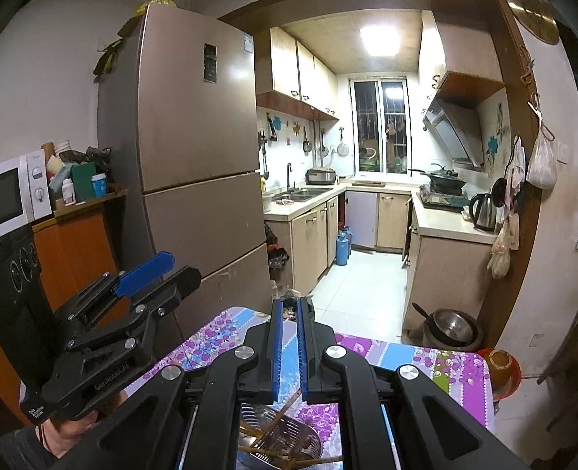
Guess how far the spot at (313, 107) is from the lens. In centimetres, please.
209.9 centimetres
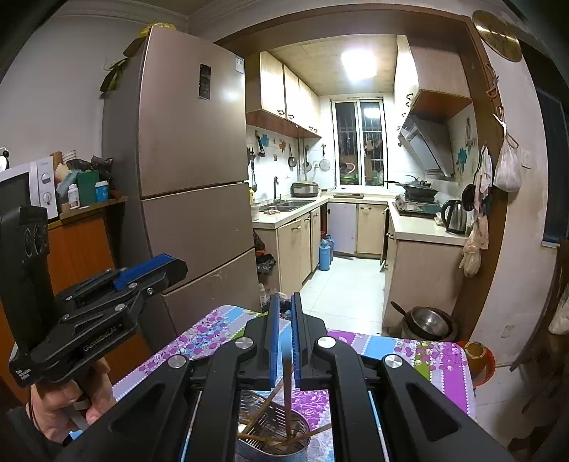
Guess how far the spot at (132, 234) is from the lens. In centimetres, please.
71.4 centimetres
